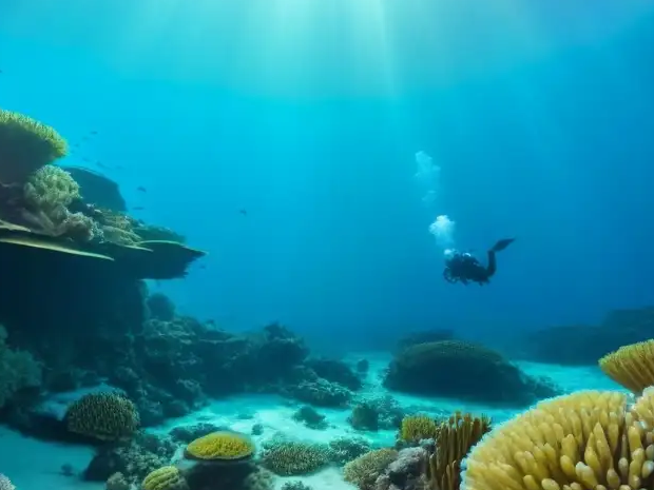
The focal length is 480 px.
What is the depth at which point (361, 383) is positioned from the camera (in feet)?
63.1

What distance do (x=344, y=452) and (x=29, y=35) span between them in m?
51.6

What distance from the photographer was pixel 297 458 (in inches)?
350

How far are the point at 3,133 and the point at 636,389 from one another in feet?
34.1

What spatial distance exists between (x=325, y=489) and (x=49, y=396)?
5.91m

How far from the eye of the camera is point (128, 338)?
12.6 meters

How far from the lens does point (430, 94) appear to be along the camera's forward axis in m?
70.7

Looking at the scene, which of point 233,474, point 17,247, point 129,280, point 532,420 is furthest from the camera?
point 129,280

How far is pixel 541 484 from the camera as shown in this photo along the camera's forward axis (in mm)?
2346

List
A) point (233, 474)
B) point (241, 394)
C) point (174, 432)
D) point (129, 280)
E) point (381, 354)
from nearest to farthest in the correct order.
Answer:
point (233, 474) → point (174, 432) → point (129, 280) → point (241, 394) → point (381, 354)

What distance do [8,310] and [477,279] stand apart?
990cm

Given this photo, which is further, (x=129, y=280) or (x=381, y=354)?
(x=381, y=354)

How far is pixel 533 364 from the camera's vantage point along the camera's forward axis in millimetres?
26485

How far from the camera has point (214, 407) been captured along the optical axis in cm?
1401

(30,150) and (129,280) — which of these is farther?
(129,280)

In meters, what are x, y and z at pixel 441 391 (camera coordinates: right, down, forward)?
(4.01, 5.09, 16.78)

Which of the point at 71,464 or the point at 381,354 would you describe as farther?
the point at 381,354

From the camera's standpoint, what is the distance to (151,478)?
7209mm

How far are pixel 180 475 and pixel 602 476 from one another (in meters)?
6.52

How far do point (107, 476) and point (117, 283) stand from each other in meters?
5.39

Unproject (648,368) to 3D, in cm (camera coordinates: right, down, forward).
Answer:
(248, 95, 367)

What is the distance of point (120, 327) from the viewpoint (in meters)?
12.5

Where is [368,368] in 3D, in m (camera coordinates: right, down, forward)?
(2.11, 6.12, 24.02)
